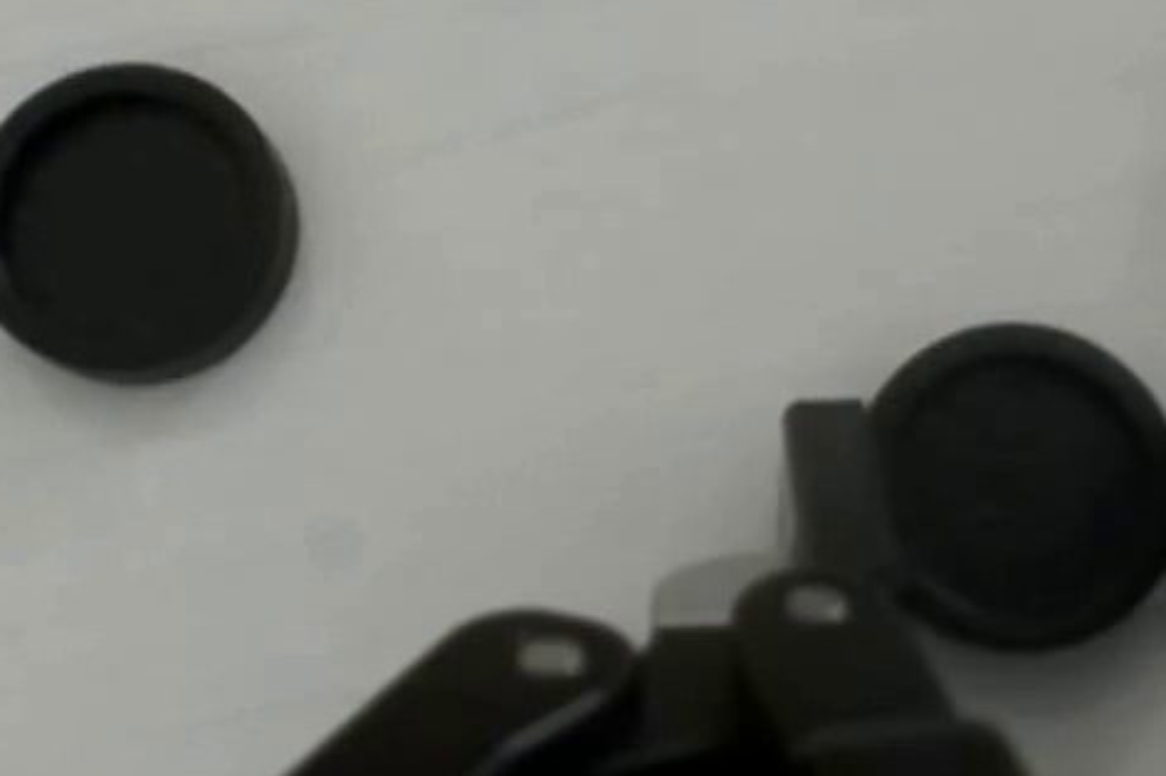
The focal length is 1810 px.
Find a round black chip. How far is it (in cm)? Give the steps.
Position in the image: (1023, 433)
Edge pixels: (1002, 326), (1060, 644)
Apparent size = sqrt((1060 - 1002)^2 + (644 - 326)^2) = 323 px
Physical size: about 3.0 cm
Depth = focal length * physical size / apparent size = 1810 * 3.0 / 323 = 16.8 cm
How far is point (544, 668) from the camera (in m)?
0.118
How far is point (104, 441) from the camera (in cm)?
18.0
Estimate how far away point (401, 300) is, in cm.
18.2
